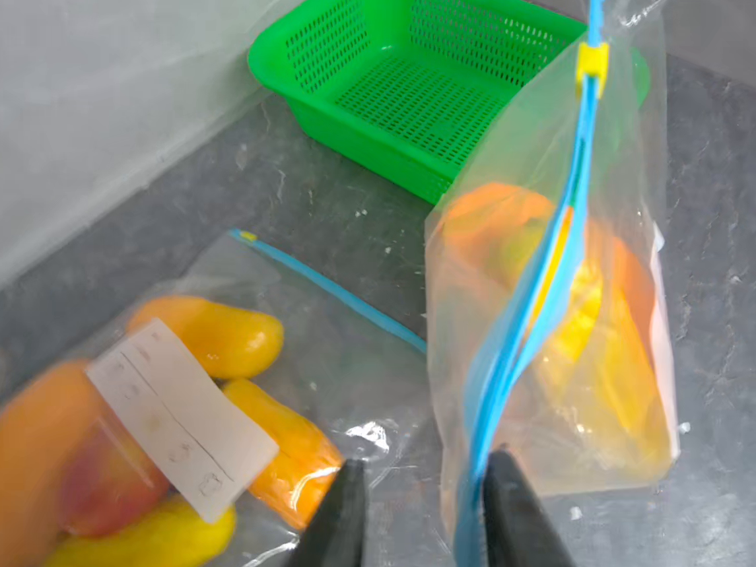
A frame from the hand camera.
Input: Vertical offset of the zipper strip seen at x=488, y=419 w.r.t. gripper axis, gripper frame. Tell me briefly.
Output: 21 mm up.
